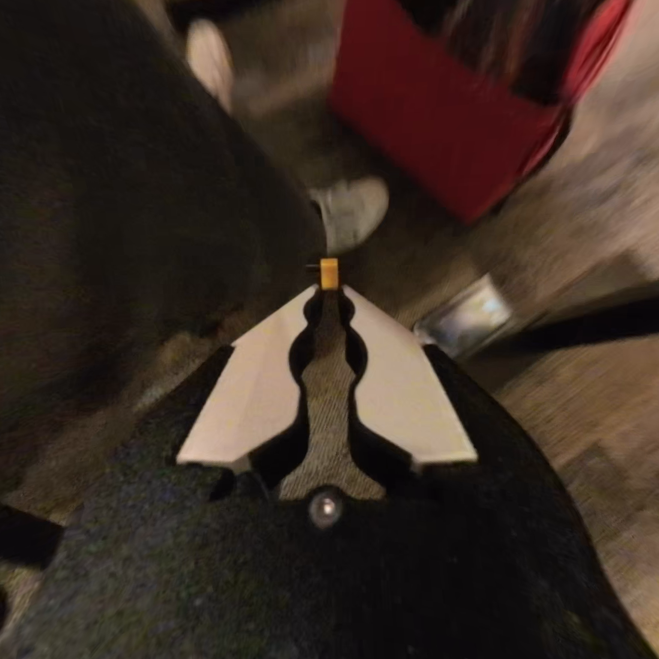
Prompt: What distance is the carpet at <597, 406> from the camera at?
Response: 59.0 cm, roughly.

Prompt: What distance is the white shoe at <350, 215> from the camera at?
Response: 59.4 cm, roughly.

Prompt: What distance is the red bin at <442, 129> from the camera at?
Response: 49.1 cm, roughly.

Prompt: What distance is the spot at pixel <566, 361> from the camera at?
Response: 60.4 cm, roughly.

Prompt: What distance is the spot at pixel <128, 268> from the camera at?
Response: 14.7 cm, roughly.

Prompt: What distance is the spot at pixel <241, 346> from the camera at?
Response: 9.6 cm, roughly.

